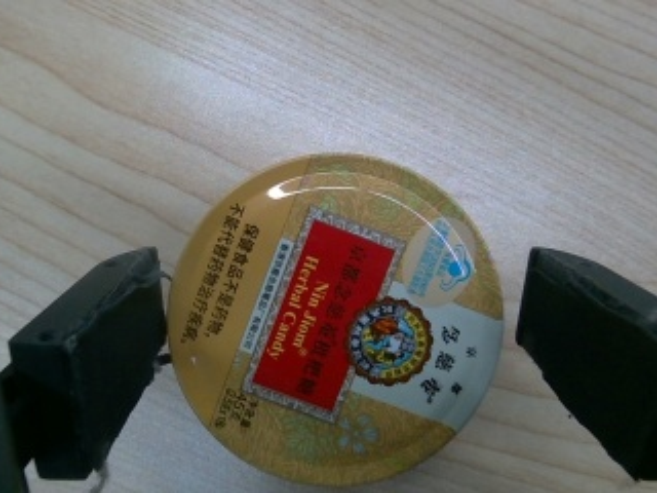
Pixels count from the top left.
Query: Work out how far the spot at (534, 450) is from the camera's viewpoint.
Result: approx. 12.0 centimetres
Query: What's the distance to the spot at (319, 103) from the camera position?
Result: approx. 11.2 centimetres
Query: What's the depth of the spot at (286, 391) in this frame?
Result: approx. 9.0 centimetres
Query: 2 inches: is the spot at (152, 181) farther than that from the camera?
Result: yes
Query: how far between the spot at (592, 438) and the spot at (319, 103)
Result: approx. 11.3 centimetres
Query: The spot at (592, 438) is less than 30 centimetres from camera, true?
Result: yes
